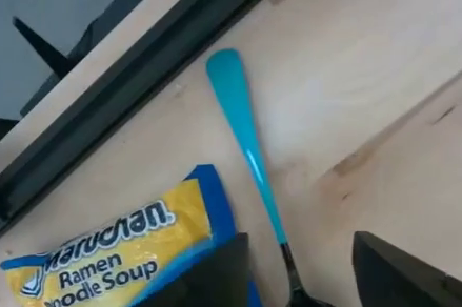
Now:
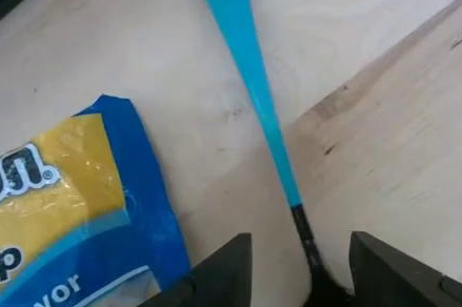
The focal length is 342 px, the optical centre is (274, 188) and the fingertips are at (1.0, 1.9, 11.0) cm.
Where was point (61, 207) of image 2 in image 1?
[177, 237]
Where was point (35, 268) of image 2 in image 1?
[165, 273]
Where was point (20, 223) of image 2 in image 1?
[156, 246]
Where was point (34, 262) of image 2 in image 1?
[164, 269]
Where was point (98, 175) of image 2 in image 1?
[196, 217]
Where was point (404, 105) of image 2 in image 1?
[398, 166]
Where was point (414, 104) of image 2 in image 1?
[405, 165]
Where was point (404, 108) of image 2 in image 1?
[398, 168]
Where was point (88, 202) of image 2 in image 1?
[191, 233]
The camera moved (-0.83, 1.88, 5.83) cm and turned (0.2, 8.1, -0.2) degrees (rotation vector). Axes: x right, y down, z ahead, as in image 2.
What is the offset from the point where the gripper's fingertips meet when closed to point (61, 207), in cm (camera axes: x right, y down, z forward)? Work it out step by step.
Match in image 1: (177, 237)
Lens distortion: small
Without the rotation = (177, 237) rotated by (-0.2, -8.1, 0.2) degrees = (122, 240)
Shift in x = 122 − 61 = 61 px
Pixels from centre = 122 − 274 = -152 px
Depth = (focal length × move right − pixels from centre × move ahead) / shift = (342 × (-0.83) − (-152) × 5.83) / 61 = (-283.86 − (-886.16)) / 61 = 602.3 / 61 = 9.9 cm
Right of the camera = (x − centre x) × depth / focal length = (61 − 274) × 9.9 / 342 = -6.2 cm
Down from the camera = (y − centre y) × depth / focal length = (207 − 188) × 9.9 / 342 = 0.5 cm
From the fingertips = (right, down, depth) − fingertips = (-6.2, 0.5, 9.9) − (1.0, 1.9, 11.0) = (-7.2, -1.4, -1.1) cm
If I closed now, would that point be between the fingertips? no
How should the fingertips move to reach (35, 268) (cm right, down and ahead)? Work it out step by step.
Match in image 1: (165, 273)
Lens distortion: small
Without the rotation = (165, 273) rotated by (-0.2, -8.1, 0.2) degrees = (108, 279)
Shift in x = 108 − 35 = 73 px
Pixels from centre = 108 − 274 = -166 px
Depth = (focal length × move right − pixels from centre × move ahead) / shift = (342 × (-0.83) − (-166) × 5.83) / 73 = (-283.86 − (-967.78)) / 73 = 683.92 / 73 = 9.4 cm
Right of the camera = (x − centre x) × depth / focal length = (35 − 274) × 9.4 / 342 = -6.6 cm
Down from the camera = (y − centre y) × depth / focal length = (268 − 188) × 9.4 / 342 = 2.2 cm
From the fingertips = (right, down, depth) − fingertips = (-6.6, 2.2, 9.4) − (1.0, 1.9, 11.0) = (-7.6, 0.3, -1.6) cm
If I closed now, would that point be between the fingertips? no
